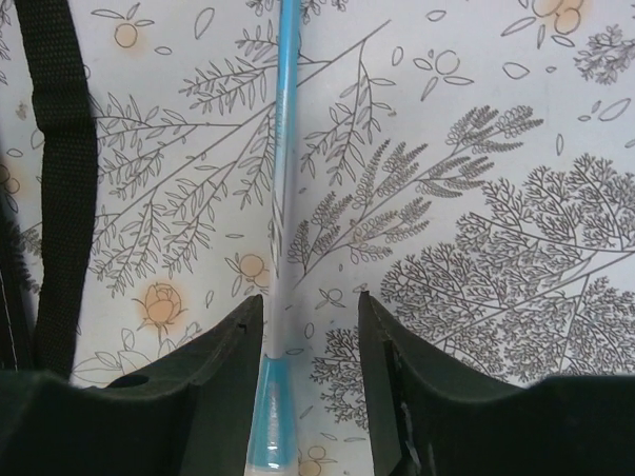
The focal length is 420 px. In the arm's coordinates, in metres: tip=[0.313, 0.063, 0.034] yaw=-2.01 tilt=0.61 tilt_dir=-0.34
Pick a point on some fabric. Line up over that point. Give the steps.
Fabric: pixel (474, 179)
Spot straight below the gripper: (315, 284)
Gap right in the picture ≈ 0.061 m
Gap up in the picture ≈ 0.043 m
Picture right, in the arm's axes = (cos(yaw), sin(yaw)) = (cos(-2.01), sin(-2.01)) = (-0.425, -0.905)
Picture up, in the arm's axes = (-sin(yaw), cos(yaw)) = (0.905, -0.425)
Move = gap right × picture right + gap up × picture up = 0.061 × (-0.425, -0.905) + 0.043 × (0.905, -0.425) = (0.013, -0.073) m
Goal = tip + move = (0.313, 0.063) + (0.013, -0.073) = (0.326, -0.010) m
Distance to move = √(0.013² + (-0.073)²) = 0.074 m
Already lined up (within 0.02 m)? 0.074 ≥ 0.02, so no
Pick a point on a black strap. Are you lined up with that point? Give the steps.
Black strap: pixel (62, 108)
Spot straight below the gripper: (315, 284)
Gap right in the picture ≈ -0.098 m
Gap up in the picture ≈ 0.069 m
Picture right, in the arm's axes = (cos(yaw), sin(yaw)) = (cos(-2.01), sin(-2.01)) = (-0.425, -0.905)
Picture up, in the arm's axes = (-sin(yaw), cos(yaw)) = (0.905, -0.425)
Move = gap right × picture right + gap up × picture up = -0.098 × (-0.425, -0.905) + 0.069 × (0.905, -0.425) = (0.104, 0.059) m
Goal = tip + move = (0.313, 0.063) + (0.104, 0.059) = (0.417, 0.122) m
Distance to move = √(0.104² + 0.059²) = 0.120 m
Lined up (within 0.02 m)? 0.120 ≥ 0.02, so no
